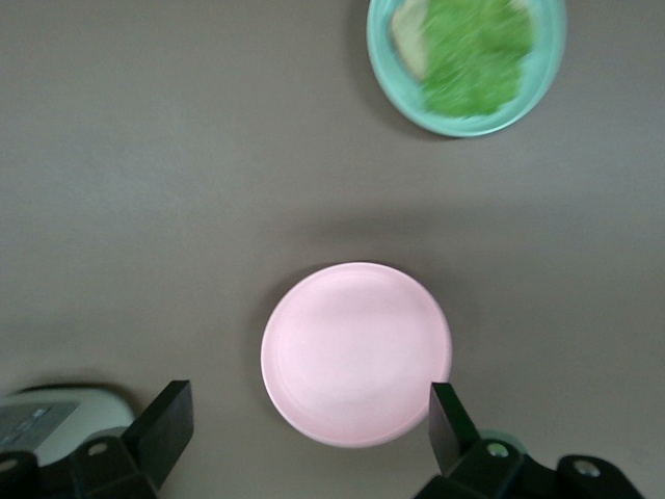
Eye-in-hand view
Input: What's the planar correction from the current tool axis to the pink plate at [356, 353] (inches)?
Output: Right by 1.3 in; down by 2.8 in.
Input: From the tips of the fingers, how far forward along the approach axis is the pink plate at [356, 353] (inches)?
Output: 10.7 in.
